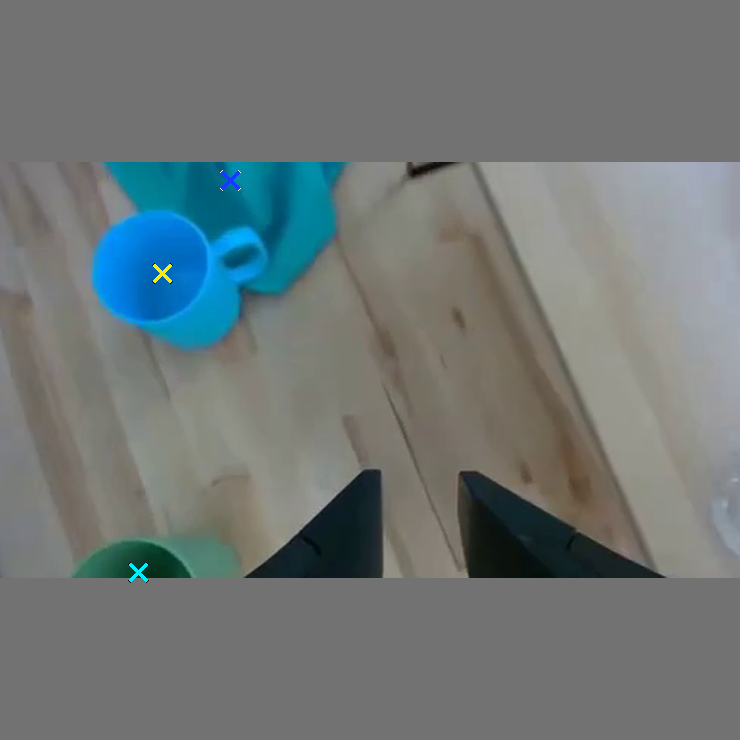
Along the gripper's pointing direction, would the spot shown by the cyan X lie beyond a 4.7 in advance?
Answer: yes
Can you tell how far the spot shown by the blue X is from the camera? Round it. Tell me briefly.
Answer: It's 16 in away.
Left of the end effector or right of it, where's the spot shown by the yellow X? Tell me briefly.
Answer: I'd say left.
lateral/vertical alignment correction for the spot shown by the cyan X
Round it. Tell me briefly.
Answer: 7 in to the left and 7 in down.
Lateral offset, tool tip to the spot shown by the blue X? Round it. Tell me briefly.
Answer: That's 6 in to the left.
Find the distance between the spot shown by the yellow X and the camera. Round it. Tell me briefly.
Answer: Somewhere near 16 in.
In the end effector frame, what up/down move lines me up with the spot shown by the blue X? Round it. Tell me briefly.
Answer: Nudge it 4 in up.
